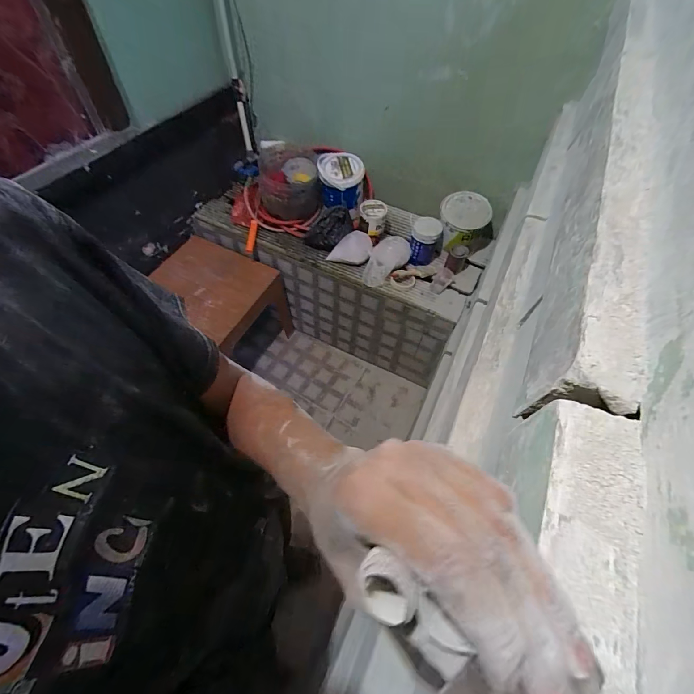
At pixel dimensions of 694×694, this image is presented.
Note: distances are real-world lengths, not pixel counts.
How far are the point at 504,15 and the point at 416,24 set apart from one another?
0.788ft

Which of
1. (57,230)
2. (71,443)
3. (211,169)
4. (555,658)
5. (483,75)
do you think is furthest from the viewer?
(211,169)

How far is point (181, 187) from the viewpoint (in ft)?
4.616

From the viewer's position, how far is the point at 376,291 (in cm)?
131.6

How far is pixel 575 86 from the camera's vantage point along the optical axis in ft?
3.351

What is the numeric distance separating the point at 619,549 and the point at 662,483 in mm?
37

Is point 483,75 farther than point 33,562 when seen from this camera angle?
Yes

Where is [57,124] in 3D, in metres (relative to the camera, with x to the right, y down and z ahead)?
(-0.828, -0.635, 0.996)

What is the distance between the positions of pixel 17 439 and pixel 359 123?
5.120 feet

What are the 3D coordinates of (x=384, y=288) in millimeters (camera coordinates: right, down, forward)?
(142, -222, 1313)

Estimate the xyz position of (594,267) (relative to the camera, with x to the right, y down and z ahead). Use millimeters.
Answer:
(182, -59, 256)

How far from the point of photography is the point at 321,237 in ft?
4.452

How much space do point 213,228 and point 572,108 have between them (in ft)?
4.180

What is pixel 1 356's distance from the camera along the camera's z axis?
0.176m

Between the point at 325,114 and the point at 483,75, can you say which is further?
the point at 325,114

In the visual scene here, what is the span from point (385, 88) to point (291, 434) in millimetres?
1392

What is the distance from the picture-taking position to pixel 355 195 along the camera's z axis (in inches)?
53.34

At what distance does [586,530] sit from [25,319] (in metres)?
0.307

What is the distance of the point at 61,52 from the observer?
0.875 m

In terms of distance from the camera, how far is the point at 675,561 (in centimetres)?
14.1

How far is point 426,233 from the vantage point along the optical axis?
124.8 centimetres

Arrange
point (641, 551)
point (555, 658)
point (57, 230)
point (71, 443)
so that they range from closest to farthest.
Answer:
1. point (555, 658)
2. point (641, 551)
3. point (71, 443)
4. point (57, 230)
